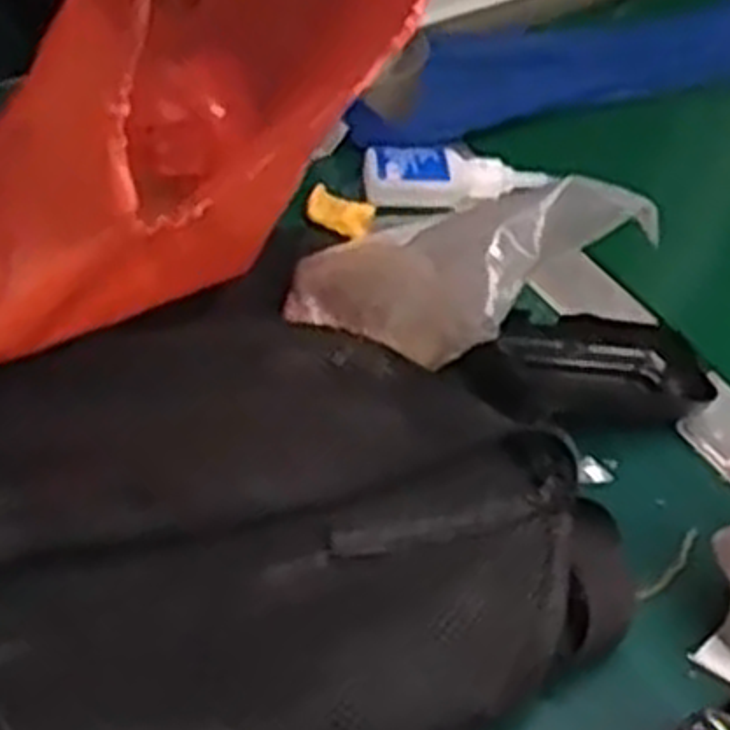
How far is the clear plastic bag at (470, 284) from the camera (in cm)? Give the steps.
Opposite edges: (284, 317), (657, 211)
True span ≈ 17.5 cm
Apparent span = sqrt((657 - 284)^2 + (317 - 211)^2) = 388 px
Focal length ≈ 1270 px
Distance = focal length * true span / apparent span = 1270 * 17.5 / 388 = 57.3 cm
